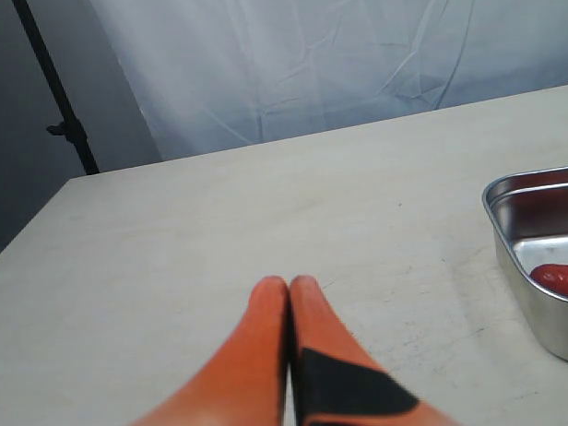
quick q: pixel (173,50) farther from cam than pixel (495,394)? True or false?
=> true
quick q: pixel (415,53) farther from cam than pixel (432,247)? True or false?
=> true
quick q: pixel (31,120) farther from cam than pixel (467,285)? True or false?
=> true
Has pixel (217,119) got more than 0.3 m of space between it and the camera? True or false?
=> true
